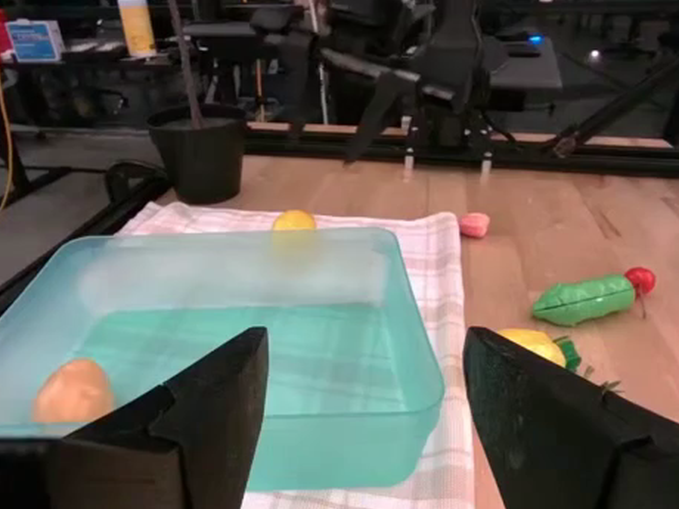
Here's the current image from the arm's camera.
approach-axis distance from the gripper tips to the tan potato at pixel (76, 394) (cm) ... 13.0
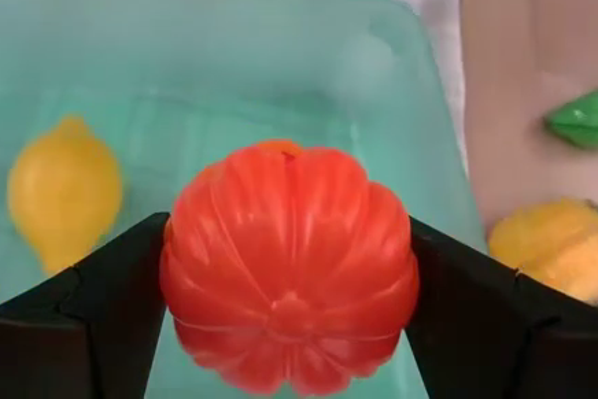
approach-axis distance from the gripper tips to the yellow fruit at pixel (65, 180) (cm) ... 5.3
